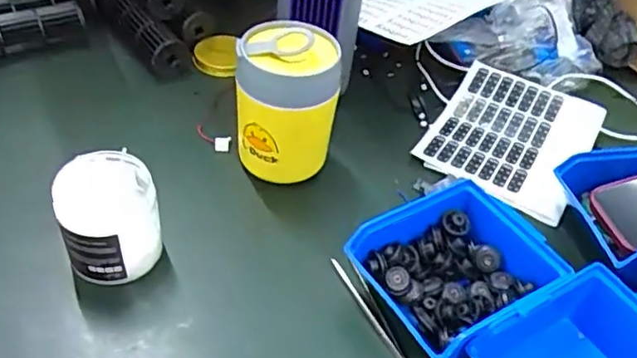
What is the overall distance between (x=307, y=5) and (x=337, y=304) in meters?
0.313

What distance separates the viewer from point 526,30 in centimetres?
70.3

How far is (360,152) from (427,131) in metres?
0.091

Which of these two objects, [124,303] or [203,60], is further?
[203,60]

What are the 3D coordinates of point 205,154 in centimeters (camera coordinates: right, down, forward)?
(-11.7, -2.6, 61.0)

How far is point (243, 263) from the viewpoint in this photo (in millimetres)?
518

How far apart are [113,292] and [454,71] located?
0.478 meters

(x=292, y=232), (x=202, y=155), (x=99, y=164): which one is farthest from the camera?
(x=202, y=155)

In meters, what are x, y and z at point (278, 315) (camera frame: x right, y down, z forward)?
(-0.032, 0.108, 0.467)

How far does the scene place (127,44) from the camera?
0.704 m

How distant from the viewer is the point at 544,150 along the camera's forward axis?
0.651 metres

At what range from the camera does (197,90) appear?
0.682m

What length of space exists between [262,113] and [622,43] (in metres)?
0.509

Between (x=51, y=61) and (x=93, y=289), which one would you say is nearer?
(x=93, y=289)

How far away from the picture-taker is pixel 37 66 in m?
0.678

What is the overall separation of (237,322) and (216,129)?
225mm

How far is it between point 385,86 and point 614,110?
0.275 metres

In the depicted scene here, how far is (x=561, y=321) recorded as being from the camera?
485 millimetres

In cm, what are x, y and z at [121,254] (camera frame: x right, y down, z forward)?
(-15.1, 5.8, 45.0)

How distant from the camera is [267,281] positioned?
496mm

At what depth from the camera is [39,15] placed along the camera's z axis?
2.227 ft

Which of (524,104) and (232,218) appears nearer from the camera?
(232,218)

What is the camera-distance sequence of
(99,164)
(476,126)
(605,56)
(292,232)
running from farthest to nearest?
1. (605,56)
2. (476,126)
3. (292,232)
4. (99,164)
